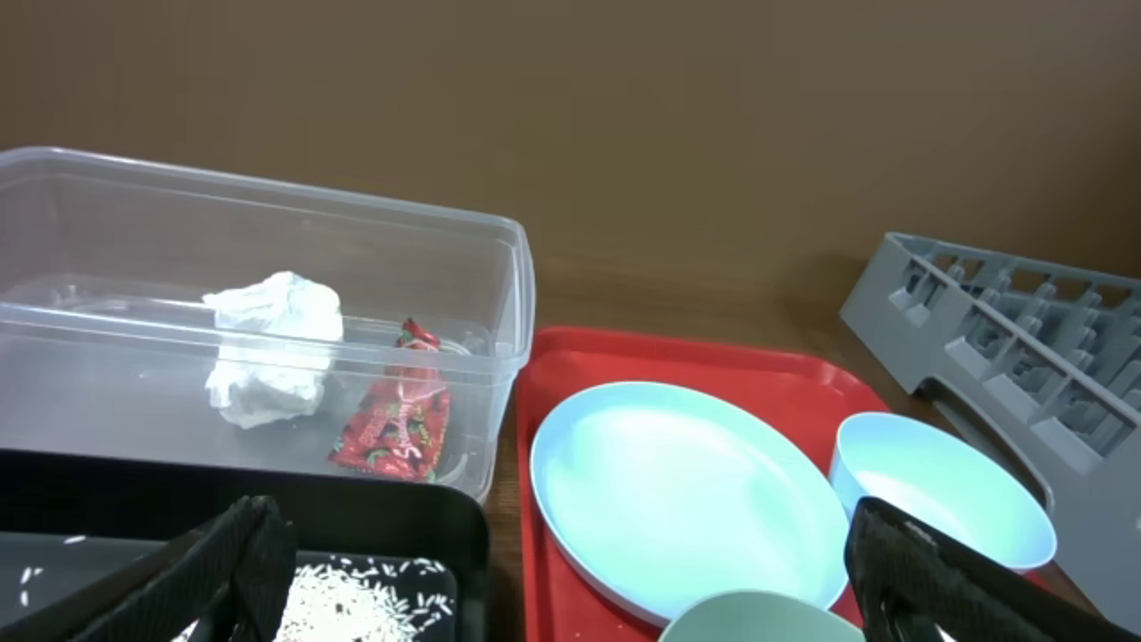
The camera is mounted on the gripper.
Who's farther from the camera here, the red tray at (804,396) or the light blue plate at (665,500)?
the red tray
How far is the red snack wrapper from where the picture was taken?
12.8 inches
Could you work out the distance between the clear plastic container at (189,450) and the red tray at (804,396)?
17.1 inches
